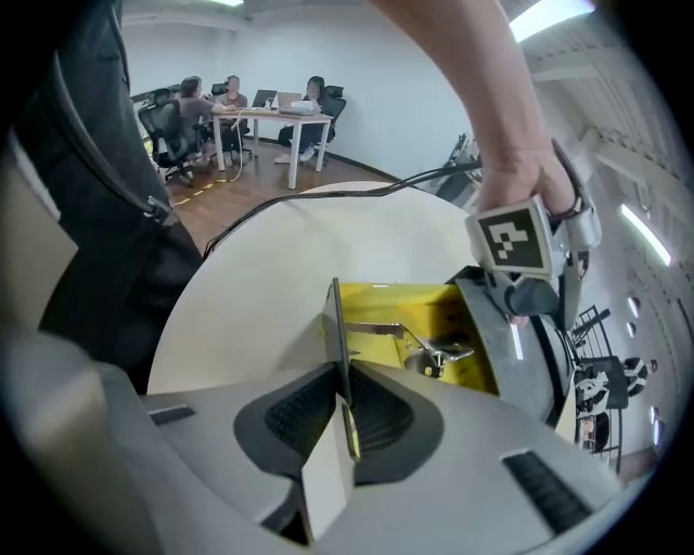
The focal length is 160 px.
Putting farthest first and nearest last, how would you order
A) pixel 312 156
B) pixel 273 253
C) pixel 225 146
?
pixel 312 156, pixel 225 146, pixel 273 253

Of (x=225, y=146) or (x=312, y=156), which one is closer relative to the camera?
(x=225, y=146)

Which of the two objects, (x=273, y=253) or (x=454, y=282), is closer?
(x=454, y=282)

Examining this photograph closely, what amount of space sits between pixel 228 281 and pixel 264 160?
2.747 m

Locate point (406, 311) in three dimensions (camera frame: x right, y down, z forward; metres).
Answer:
(0.063, 0.039, 0.164)

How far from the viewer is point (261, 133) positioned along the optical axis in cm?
239.8

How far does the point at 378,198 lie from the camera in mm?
331

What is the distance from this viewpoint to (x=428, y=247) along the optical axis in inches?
10.98

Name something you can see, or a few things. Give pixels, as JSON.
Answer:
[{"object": "desk", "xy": [255, 114]}]

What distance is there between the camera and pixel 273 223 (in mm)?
222

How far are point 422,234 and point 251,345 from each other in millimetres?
322

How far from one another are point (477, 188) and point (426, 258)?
220.3 cm

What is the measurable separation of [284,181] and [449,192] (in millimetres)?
2231

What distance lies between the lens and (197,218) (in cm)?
118.9

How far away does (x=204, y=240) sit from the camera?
1.103 m

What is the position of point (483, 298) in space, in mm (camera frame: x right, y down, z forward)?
(145, 25, 143)

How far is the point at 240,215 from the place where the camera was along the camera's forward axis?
4.322 ft

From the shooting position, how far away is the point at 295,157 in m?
1.392
